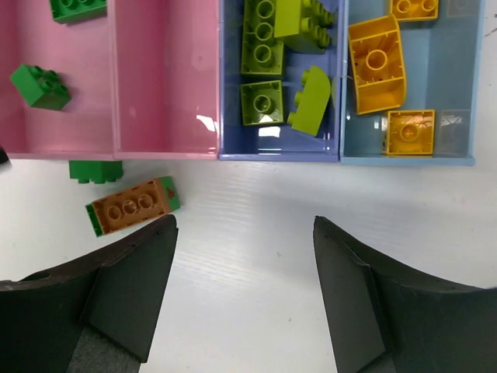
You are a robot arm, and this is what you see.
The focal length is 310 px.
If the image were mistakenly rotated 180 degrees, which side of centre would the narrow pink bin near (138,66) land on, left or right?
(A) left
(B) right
(B) right
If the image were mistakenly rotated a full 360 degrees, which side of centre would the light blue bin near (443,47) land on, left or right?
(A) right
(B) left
(A) right
